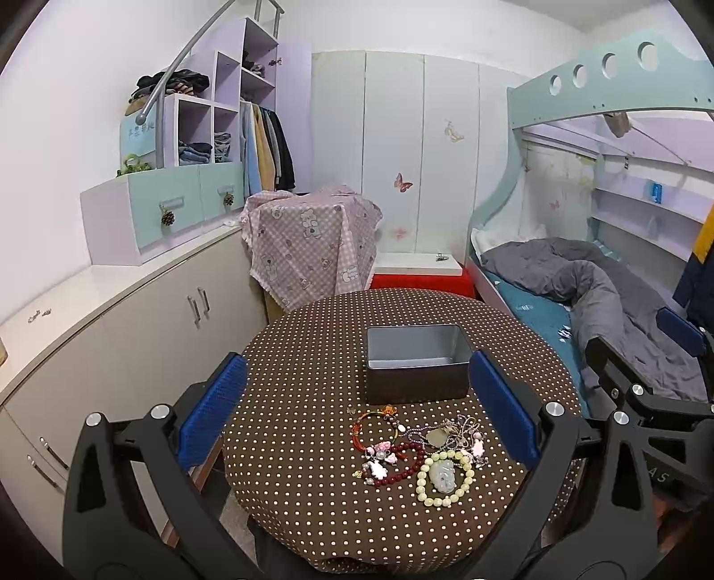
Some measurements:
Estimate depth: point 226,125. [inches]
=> 45 inches.
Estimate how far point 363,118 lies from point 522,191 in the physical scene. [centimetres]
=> 121 centimetres.
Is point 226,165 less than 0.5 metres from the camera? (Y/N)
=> N.
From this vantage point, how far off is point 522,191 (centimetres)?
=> 165 centimetres.
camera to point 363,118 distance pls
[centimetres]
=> 160 centimetres.
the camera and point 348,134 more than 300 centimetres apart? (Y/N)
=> N.
